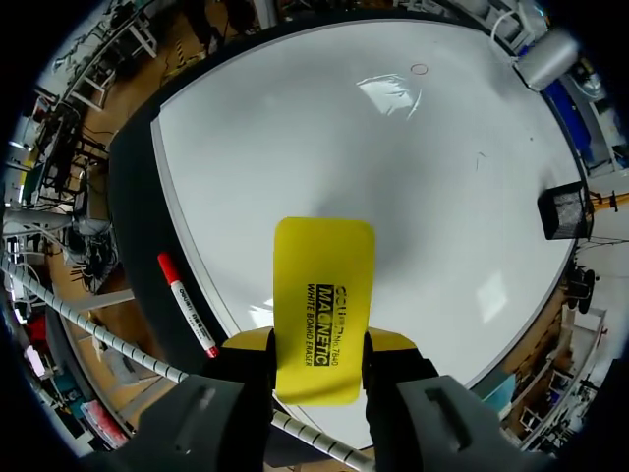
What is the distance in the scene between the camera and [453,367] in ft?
0.59

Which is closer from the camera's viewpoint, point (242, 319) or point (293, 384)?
point (293, 384)

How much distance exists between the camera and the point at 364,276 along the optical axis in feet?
0.30

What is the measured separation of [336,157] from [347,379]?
18.2 cm

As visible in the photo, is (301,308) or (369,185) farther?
(369,185)

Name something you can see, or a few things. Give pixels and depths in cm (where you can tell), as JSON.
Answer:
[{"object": "black mesh holder", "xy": [563, 210]}, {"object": "flat yellow rectangular eraser", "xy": [323, 285], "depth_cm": 9.1}]

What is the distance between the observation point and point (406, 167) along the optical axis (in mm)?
189

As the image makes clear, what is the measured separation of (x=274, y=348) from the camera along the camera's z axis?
0.09 meters

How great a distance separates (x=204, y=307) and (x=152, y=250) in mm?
101

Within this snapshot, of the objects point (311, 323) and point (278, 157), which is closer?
point (311, 323)

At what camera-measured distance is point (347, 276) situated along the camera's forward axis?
92mm

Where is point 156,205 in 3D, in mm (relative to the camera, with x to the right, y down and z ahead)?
(-200, -44, 194)

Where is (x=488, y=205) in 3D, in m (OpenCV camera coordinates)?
(0.205, -0.043, 0.186)

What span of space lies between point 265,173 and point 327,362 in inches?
6.72

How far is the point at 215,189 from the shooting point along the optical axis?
19.1 cm

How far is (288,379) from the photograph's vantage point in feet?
0.29

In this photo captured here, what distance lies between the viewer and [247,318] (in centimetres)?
18.5

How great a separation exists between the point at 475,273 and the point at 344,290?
7.45 inches
